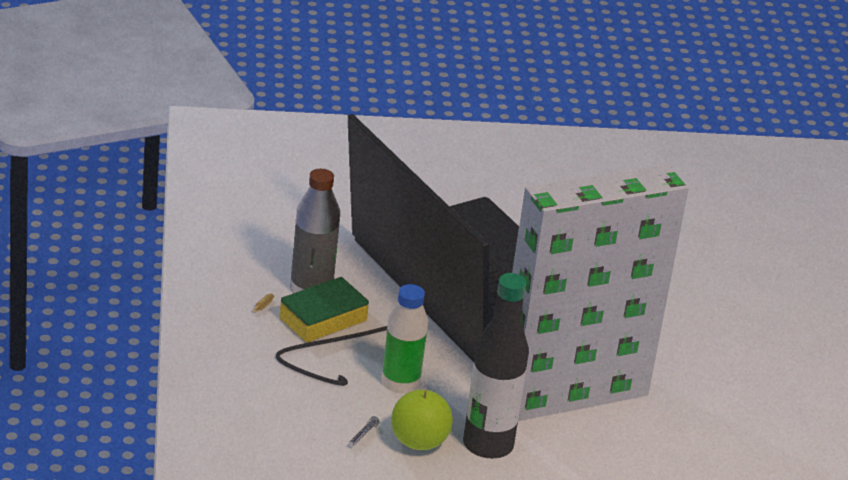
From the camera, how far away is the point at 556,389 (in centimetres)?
287.1

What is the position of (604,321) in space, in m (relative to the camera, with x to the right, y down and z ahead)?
(0.209, 0.094, 2.838)

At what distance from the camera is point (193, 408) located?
283.5 cm

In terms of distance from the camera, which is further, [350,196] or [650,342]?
[350,196]

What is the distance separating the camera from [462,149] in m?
3.349

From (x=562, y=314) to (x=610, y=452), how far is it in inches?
6.95

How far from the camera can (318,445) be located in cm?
280.3

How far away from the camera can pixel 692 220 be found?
128.43 inches

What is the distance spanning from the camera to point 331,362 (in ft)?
9.619

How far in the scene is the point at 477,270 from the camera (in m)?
2.857

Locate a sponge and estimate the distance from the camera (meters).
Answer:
(323, 309), 2.964 meters

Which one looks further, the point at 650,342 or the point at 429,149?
the point at 429,149

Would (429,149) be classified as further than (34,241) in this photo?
No

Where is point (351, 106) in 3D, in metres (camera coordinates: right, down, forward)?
(-0.146, -0.269, 4.937)

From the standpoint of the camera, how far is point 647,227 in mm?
2779

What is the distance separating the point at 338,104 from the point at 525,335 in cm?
219.2

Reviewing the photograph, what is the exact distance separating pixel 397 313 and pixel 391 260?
0.738 feet

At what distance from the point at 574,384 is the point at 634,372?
0.080 meters
